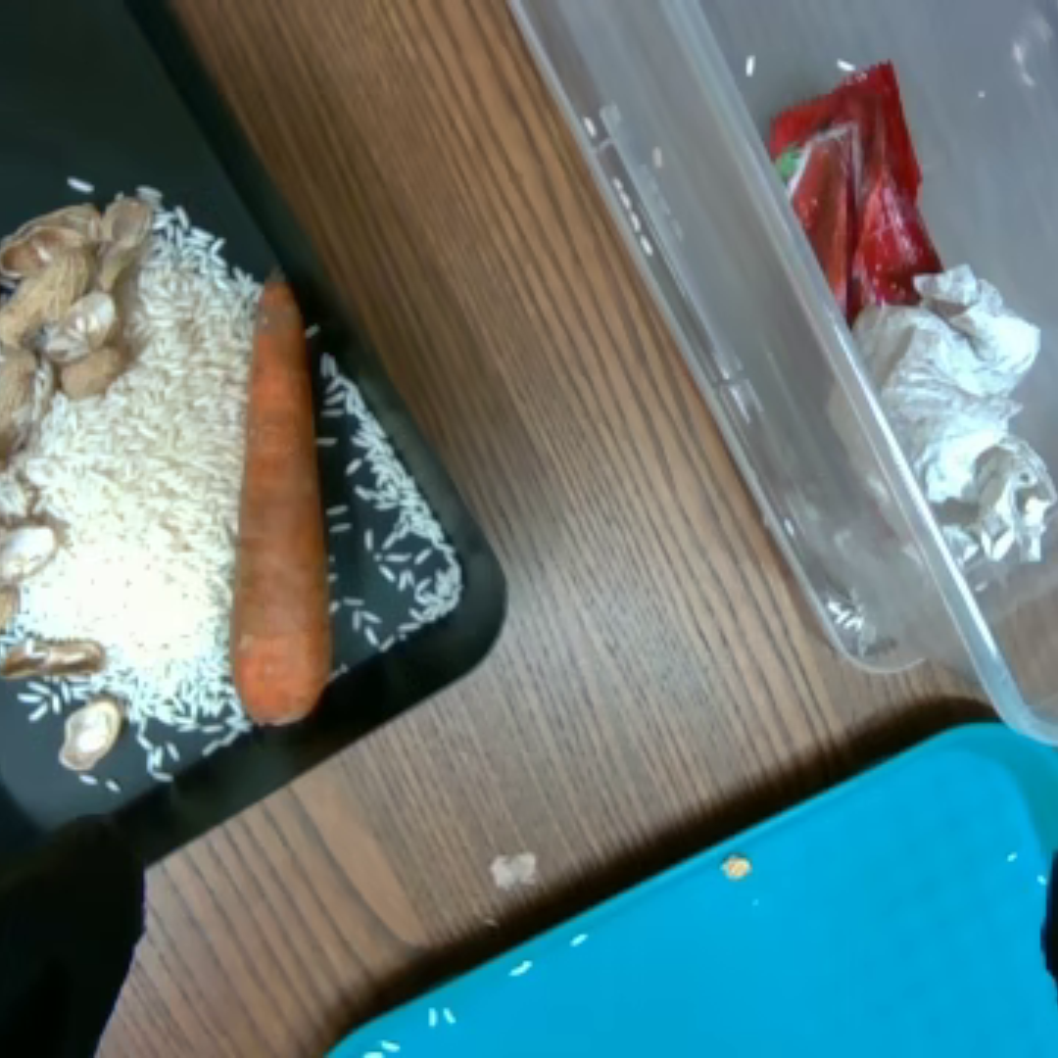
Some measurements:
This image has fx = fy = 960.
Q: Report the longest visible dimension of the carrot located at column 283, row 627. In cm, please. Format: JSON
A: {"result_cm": 12.4}
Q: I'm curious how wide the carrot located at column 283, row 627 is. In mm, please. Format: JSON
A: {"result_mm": 21}
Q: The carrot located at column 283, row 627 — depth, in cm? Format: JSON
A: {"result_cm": 26.3}
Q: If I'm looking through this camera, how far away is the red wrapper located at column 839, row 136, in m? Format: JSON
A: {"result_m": 0.290}
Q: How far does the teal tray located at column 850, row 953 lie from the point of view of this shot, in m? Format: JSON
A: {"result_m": 0.353}
